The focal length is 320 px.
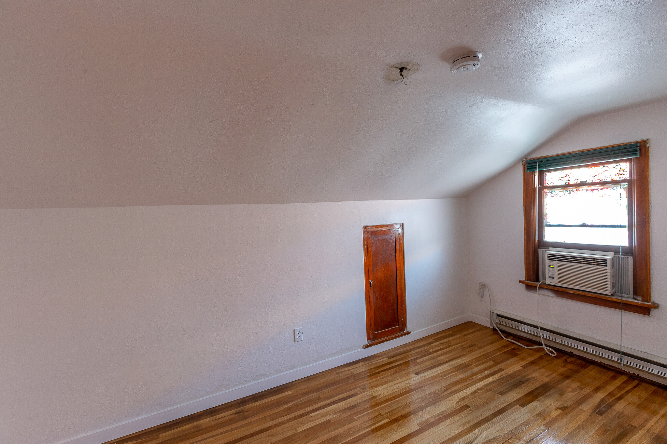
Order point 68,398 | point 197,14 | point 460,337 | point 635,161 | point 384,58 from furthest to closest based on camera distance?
point 460,337
point 635,161
point 68,398
point 384,58
point 197,14

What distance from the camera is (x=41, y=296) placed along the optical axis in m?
2.10

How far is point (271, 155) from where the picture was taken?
2.26 m

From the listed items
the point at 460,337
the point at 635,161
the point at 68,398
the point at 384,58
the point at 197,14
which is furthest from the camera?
the point at 460,337

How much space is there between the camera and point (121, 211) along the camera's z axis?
2301 mm

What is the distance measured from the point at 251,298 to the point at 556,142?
3.36 metres

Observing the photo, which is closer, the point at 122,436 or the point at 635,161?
the point at 122,436

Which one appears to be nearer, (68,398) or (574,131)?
(68,398)

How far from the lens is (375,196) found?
335 cm

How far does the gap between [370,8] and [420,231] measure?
2.84m

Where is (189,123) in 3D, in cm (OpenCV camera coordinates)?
(-81, -56, 183)

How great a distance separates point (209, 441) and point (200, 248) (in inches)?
53.2

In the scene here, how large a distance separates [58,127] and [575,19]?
2.56 m

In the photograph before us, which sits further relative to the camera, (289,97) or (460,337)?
(460,337)

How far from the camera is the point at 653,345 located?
108 inches

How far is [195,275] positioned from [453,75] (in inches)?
90.7

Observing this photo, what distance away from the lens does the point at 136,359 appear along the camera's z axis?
7.73ft

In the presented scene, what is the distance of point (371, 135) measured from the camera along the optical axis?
93.7 inches

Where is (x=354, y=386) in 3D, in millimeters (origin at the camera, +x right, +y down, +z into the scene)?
(186, 1437, 2830)

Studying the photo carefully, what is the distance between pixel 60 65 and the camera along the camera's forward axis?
1377 mm

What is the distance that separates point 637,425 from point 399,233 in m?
2.32

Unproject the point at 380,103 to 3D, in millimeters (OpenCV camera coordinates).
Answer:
(305, -767, 2102)

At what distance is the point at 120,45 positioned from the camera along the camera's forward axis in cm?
135
